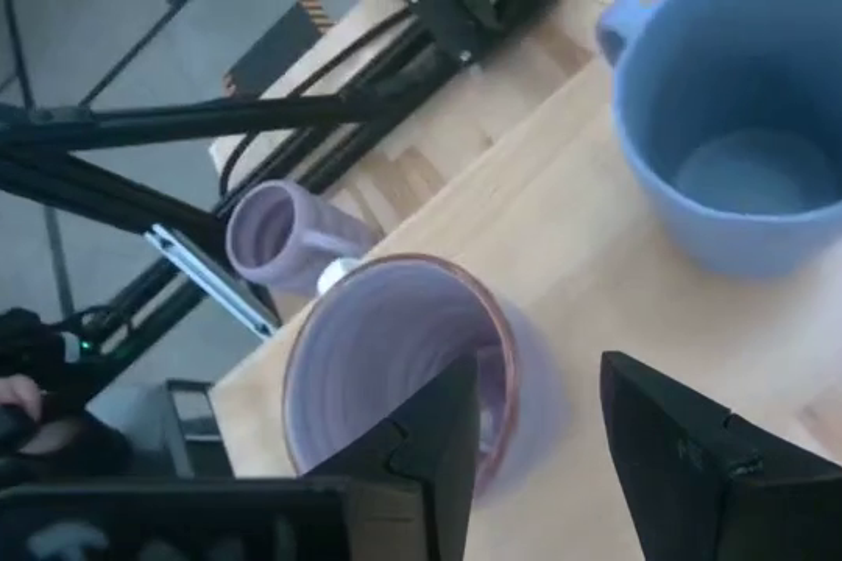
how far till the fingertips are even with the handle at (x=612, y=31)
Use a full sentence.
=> For the fingertips to be even with the handle at (x=612, y=31), the arm must advance 8.0 cm.
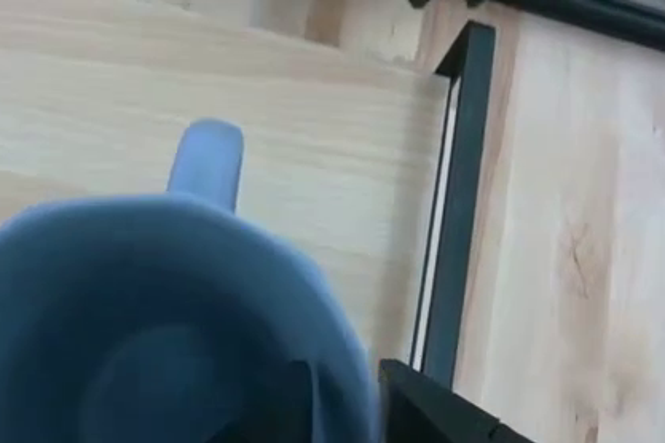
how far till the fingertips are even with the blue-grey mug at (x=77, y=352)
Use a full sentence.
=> For the fingertips to be even with the blue-grey mug at (x=77, y=352), the arm must advance 2.2 cm.
